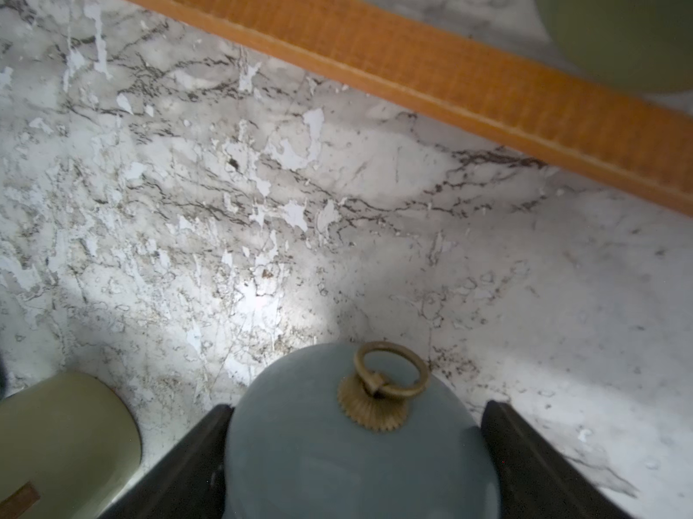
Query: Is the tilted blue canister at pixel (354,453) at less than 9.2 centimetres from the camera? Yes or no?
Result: yes
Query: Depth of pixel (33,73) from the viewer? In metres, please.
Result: Around 0.141 metres.
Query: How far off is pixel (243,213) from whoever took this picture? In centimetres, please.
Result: Around 13.1 centimetres.
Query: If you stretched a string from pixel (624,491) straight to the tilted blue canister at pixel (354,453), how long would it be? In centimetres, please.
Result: Approximately 13.6 centimetres.
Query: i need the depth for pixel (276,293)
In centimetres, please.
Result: Estimated at 13.6 centimetres.
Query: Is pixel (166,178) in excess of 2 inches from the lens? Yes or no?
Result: yes
